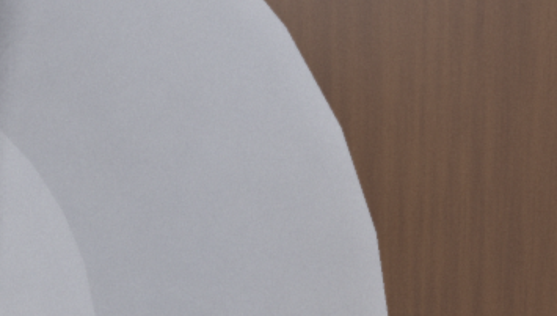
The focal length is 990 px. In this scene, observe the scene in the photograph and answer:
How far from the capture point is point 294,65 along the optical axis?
105 millimetres

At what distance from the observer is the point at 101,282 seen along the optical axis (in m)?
0.122

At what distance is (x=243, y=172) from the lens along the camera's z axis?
0.111 m

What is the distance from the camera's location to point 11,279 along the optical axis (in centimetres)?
12.0
